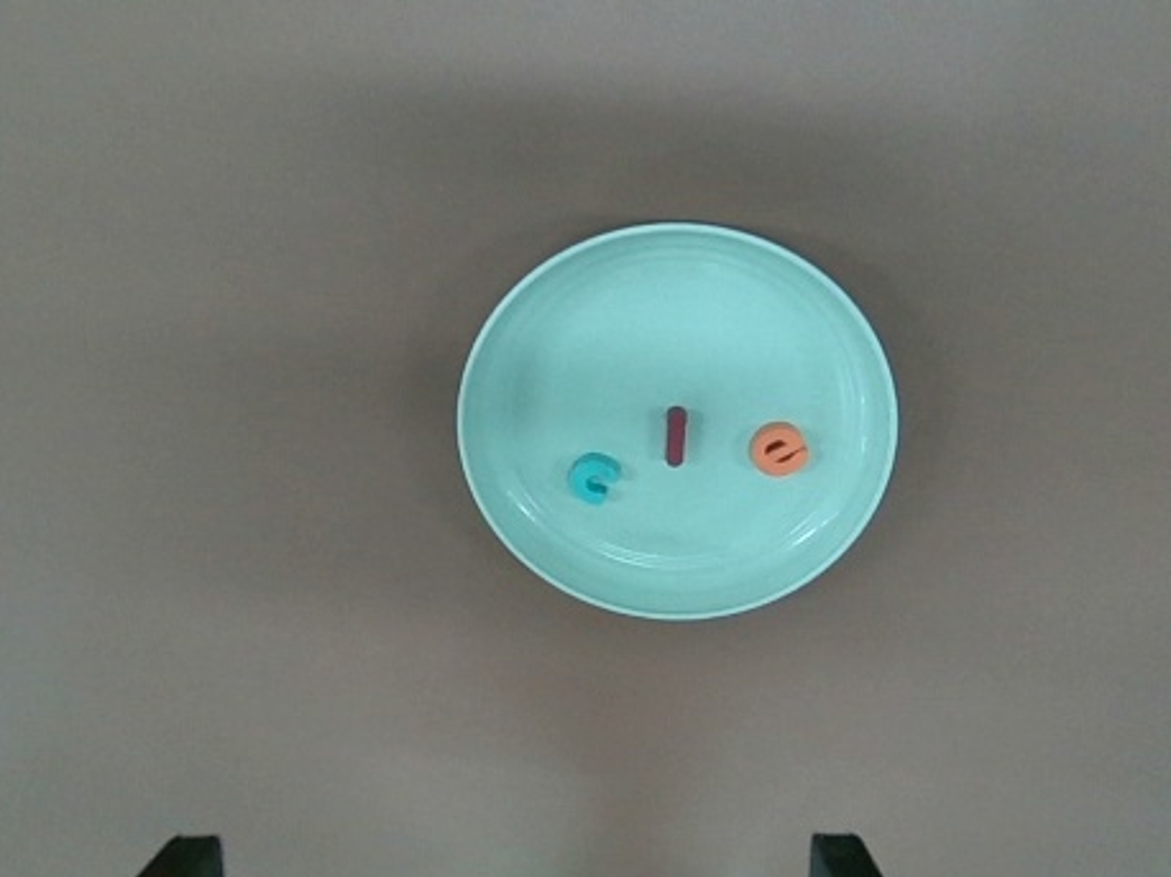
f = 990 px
From this photo, how wide is the green plate at (653, 318)? Answer in a sentence. The width across the green plate at (653, 318) works out to 19.5 centimetres.
